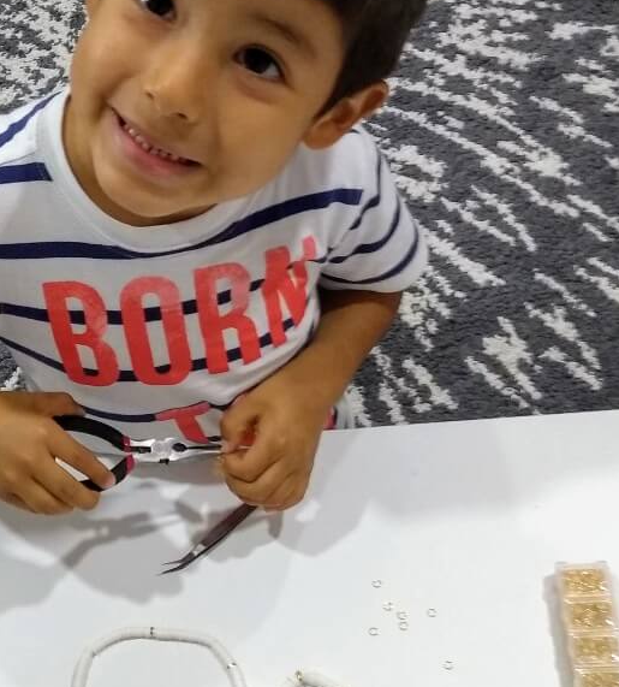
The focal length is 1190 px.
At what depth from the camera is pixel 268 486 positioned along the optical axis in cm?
63

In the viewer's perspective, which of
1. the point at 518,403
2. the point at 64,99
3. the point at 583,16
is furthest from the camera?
the point at 583,16

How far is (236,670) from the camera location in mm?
602

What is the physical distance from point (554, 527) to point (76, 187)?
1.03 feet

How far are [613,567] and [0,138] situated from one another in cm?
40

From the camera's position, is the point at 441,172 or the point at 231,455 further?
the point at 441,172

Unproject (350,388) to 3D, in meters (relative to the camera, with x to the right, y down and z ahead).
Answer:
(0.04, 0.04, 1.16)

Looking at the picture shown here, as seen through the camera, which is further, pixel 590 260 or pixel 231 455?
pixel 590 260

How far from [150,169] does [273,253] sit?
141 millimetres

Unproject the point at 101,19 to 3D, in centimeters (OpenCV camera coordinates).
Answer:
(-9, -14, 52)

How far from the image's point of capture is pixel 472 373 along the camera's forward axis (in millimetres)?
1170

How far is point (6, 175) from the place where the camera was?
0.61 m

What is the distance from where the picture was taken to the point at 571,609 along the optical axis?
623 mm

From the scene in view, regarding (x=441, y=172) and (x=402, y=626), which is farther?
(x=441, y=172)

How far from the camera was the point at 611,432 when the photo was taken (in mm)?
689

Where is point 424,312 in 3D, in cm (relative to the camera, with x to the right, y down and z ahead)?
(11, -3, 120)

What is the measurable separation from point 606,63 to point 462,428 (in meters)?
0.80

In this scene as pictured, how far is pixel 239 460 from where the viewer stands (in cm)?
63

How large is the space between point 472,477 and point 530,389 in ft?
1.68

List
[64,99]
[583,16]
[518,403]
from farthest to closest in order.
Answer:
1. [583,16]
2. [518,403]
3. [64,99]

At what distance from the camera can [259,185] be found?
57cm

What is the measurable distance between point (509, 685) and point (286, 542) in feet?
0.44

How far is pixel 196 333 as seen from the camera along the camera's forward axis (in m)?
0.68
